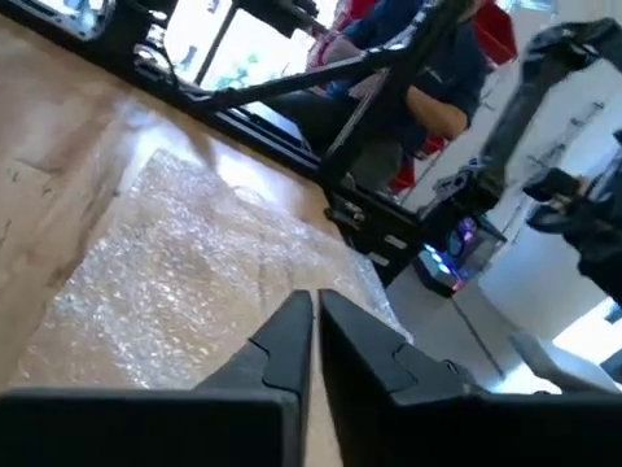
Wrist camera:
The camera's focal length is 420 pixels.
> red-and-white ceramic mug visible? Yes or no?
No
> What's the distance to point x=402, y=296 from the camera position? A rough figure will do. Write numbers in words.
Two hundred fifty-seven centimetres
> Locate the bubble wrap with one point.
x=207, y=274
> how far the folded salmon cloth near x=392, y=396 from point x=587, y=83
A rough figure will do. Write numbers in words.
Not in frame
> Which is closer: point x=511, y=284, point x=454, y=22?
Point x=454, y=22
